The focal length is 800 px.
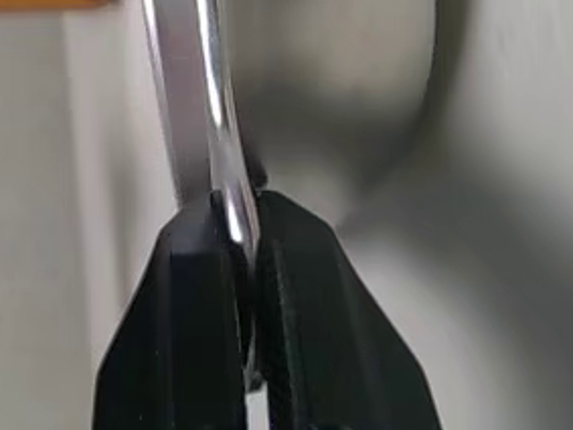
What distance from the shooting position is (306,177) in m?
0.131

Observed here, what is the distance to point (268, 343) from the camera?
0.083 metres

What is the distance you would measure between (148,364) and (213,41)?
37 mm

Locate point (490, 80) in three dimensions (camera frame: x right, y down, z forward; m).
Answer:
(0.034, -0.023, 0.140)

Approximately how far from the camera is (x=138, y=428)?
7.1 centimetres

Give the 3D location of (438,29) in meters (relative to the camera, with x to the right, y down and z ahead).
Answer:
(0.026, -0.032, 0.142)

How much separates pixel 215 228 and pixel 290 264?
0.011 metres

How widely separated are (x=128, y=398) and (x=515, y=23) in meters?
0.093

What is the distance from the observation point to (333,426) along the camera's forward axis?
7.2cm

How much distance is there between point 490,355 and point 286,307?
2.95 inches

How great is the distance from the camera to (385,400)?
0.246ft

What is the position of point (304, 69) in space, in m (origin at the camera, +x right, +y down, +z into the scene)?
(0.003, -0.022, 0.121)

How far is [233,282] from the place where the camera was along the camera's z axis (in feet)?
0.284

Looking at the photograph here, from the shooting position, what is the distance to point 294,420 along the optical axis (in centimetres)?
7.2

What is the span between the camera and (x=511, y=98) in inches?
5.39

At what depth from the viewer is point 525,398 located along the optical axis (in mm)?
138
